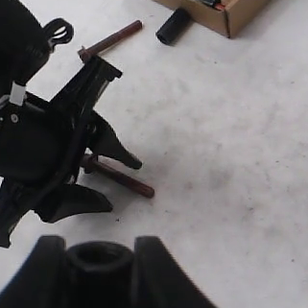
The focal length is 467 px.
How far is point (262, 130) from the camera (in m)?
0.394
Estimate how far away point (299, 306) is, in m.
0.322
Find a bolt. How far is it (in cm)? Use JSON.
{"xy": [134, 183], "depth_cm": 40.6}
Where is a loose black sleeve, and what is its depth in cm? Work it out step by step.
Position in the image: (175, 25)
Endpoints: (161, 42), (187, 11)
Apparent size = √((187 - 161)² + (42 - 11)²) = 40 px
Physical size ≈ 3.9 cm
Depth = focal length × physical size / apparent size = 467 × 3.9 / 40 = 45.5 cm
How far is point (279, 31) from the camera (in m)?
0.435
